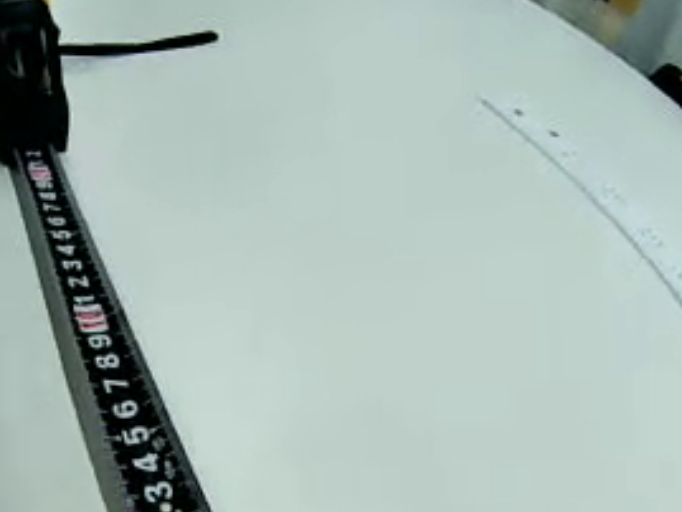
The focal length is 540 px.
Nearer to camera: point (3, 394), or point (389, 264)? point (3, 394)
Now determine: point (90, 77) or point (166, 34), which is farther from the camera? point (166, 34)
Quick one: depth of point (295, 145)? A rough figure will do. approx. 302 millimetres
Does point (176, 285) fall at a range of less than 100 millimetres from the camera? nope
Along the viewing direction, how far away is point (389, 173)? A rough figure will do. approx. 307 millimetres
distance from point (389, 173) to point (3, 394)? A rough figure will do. approx. 230 millimetres
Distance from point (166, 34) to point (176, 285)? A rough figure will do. approx. 275 millimetres
